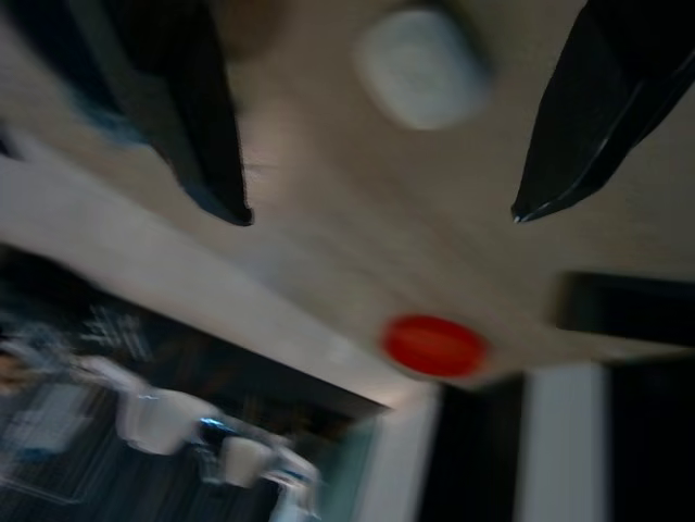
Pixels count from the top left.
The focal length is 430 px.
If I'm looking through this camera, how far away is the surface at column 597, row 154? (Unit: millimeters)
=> 74 millimeters
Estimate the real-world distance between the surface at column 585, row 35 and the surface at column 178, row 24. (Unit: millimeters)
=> 70 millimeters
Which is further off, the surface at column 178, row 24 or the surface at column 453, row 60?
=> The surface at column 453, row 60
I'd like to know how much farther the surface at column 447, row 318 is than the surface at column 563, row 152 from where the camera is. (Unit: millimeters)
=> 383 millimeters
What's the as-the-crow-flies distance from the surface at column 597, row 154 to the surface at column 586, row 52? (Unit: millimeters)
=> 19 millimeters
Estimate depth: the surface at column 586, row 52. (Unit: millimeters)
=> 76 millimeters
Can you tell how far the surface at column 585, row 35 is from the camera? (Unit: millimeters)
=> 77 millimeters
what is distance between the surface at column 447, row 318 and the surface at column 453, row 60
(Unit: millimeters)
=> 307 millimeters
